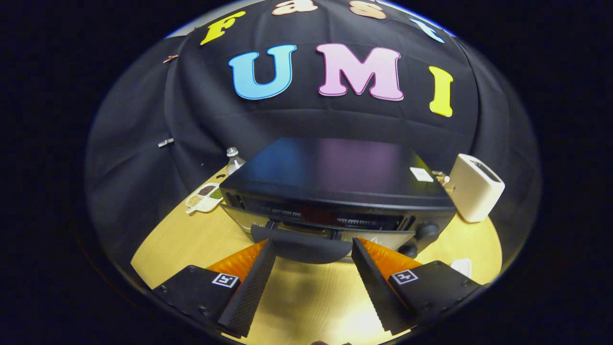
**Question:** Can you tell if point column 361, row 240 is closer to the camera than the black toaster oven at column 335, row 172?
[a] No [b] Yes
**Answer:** [b] Yes

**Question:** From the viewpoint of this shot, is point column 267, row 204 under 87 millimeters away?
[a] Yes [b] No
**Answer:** [b] No

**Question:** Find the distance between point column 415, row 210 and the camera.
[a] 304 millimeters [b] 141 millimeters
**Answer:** [b] 141 millimeters

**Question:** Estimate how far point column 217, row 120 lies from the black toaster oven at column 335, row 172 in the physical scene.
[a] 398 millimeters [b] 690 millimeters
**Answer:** [b] 690 millimeters

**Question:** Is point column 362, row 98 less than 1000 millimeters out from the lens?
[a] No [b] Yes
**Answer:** [b] Yes

